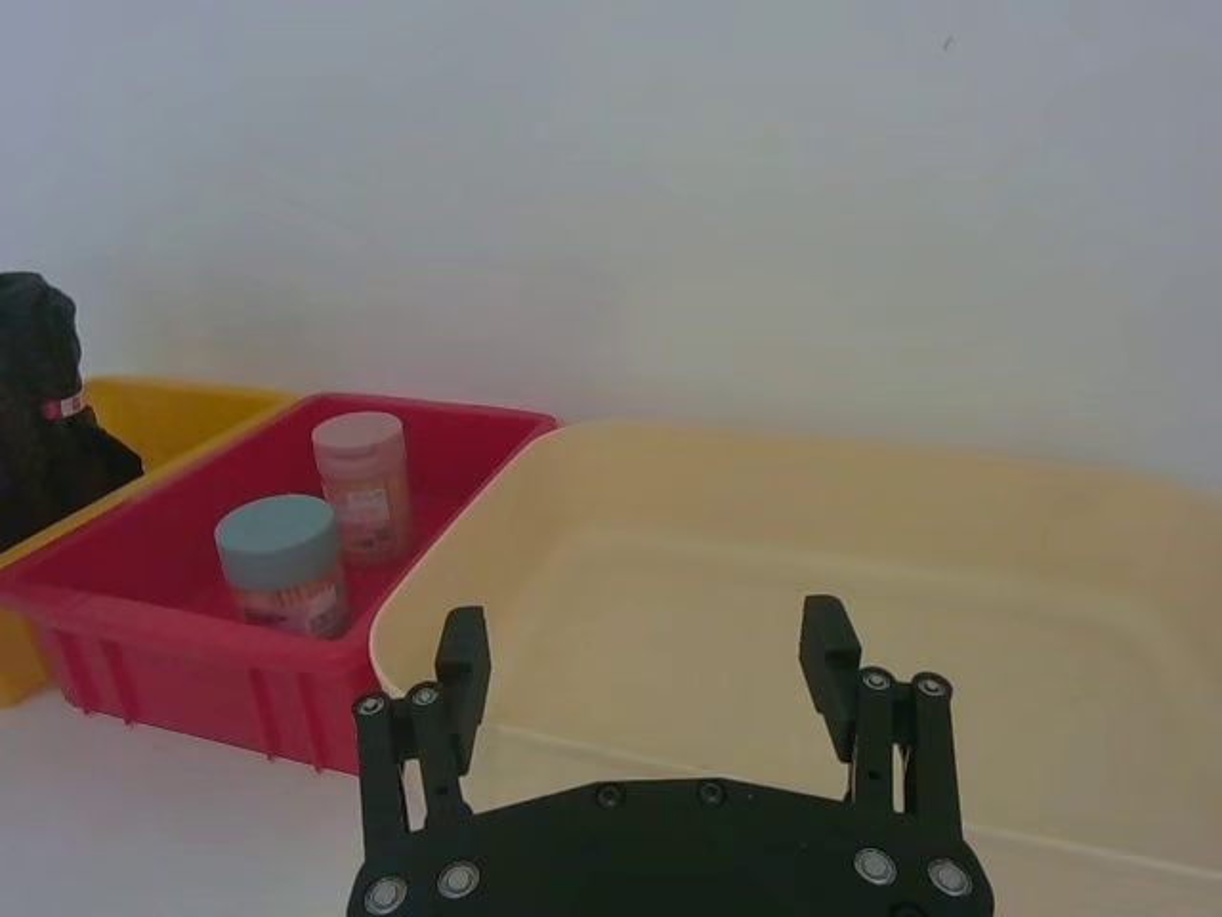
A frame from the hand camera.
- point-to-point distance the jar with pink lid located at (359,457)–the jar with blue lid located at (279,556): 0.104 m
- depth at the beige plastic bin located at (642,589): 0.424 m
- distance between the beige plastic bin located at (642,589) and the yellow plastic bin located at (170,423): 0.361 m
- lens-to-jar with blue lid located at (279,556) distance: 0.311 m
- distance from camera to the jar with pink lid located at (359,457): 0.407 m
